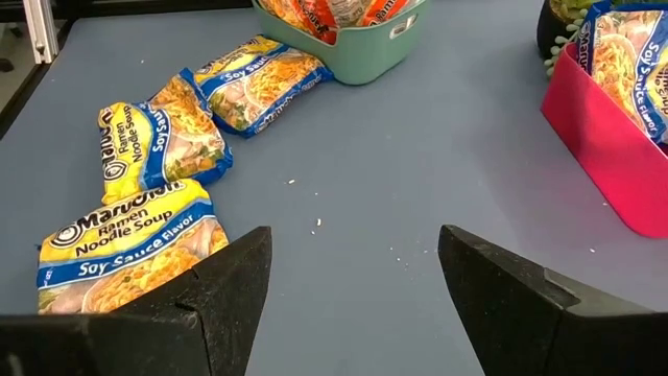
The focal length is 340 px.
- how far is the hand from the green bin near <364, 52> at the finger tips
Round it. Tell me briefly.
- Estimated at 11 in.
